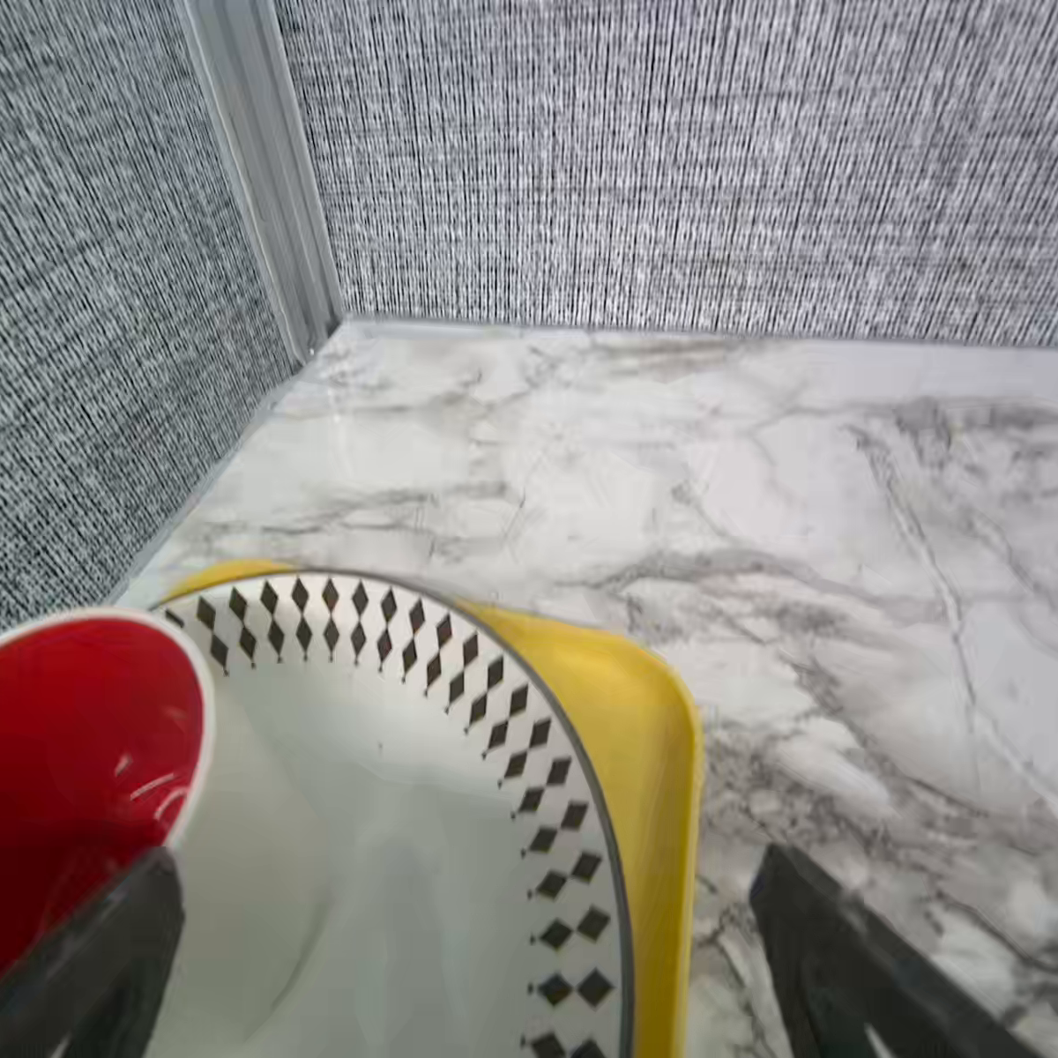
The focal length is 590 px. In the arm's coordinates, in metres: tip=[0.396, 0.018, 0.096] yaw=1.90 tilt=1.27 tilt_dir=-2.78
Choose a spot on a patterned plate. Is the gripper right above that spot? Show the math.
Patterned plate: at (399, 825)
Spot straight below the gripper: (487, 984)
Offset right in the picture ≈ -0.025 m
Offset up in the picture ≈ 0.038 m
Picture right, in the arm's axes = (cos(yaw), sin(yaw)) = (cos(1.90), sin(1.90)) = (-0.323, 0.946)
Picture up, in the arm's axes = (-sin(yaw), cos(yaw)) = (-0.946, -0.323)
Move = offset right × picture right + offset up × picture up = -0.025 × (-0.323, 0.946) + 0.038 × (-0.946, -0.323) = (-0.028, -0.036) m
Goal = tip + move = (0.396, 0.018) + (-0.028, -0.036) = (0.368, -0.018) m
Length of the move = √((-0.028)² + (-0.036)²) = 0.046 m
Lined up (within 0.02 m)? 0.046 ≥ 0.02, so no
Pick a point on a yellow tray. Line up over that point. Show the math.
Yellow tray: at (658, 724)
Spot straight below the gripper: (487, 984)
Offset right in the picture ≈ 0.059 m
Offset up in the picture ≈ 0.068 m
Picture right, in the arm's axes = (cos(yaw), sin(yaw)) = (cos(1.90), sin(1.90)) = (-0.323, 0.946)
Picture up, in the arm's axes = (-sin(yaw), cos(yaw)) = (-0.946, -0.323)
Move = offset right × picture right + offset up × picture up = 0.059 × (-0.323, 0.946) + 0.068 × (-0.946, -0.323) = (-0.083, 0.034) m
Goal = tip + move = (0.396, 0.018) + (-0.083, 0.034) = (0.313, 0.052) m
Length of the move = √((-0.083)² + 0.034²) = 0.090 m
Lined up before the move (within 0.02 m)? 0.090 ≥ 0.02, so no
